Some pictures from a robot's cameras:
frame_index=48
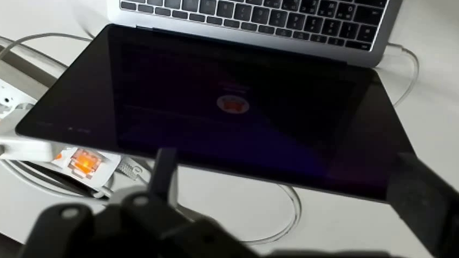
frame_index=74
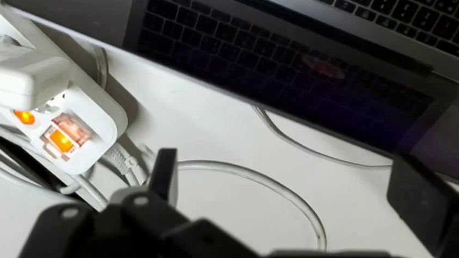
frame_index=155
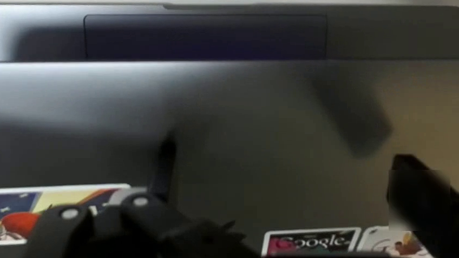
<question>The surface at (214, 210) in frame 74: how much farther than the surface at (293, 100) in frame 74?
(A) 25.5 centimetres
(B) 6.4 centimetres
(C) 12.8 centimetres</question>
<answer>(A) 25.5 centimetres</answer>
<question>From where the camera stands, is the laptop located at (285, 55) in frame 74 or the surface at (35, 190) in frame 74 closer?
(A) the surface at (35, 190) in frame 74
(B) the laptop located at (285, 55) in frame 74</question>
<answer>(B) the laptop located at (285, 55) in frame 74</answer>
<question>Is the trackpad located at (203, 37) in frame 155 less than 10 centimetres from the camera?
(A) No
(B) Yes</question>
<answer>(A) No</answer>
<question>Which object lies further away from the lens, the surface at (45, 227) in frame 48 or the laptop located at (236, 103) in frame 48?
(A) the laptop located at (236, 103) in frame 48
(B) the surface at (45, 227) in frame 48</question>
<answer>(A) the laptop located at (236, 103) in frame 48</answer>
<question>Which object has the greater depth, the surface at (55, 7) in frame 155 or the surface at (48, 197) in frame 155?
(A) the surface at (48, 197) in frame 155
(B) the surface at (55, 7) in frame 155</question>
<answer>(B) the surface at (55, 7) in frame 155</answer>
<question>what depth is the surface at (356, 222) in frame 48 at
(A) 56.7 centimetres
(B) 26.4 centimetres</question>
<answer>(A) 56.7 centimetres</answer>
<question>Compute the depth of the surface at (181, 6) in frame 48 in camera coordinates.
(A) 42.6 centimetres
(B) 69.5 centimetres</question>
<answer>(A) 42.6 centimetres</answer>
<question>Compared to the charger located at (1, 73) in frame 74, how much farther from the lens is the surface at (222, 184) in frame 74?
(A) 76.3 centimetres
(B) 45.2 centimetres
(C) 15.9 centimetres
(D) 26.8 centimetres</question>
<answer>(C) 15.9 centimetres</answer>
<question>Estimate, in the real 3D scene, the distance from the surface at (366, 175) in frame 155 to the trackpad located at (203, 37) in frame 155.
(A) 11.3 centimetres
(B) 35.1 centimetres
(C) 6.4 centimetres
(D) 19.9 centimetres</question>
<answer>(A) 11.3 centimetres</answer>
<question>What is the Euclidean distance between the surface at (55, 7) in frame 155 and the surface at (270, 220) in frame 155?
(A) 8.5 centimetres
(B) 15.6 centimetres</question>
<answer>(B) 15.6 centimetres</answer>
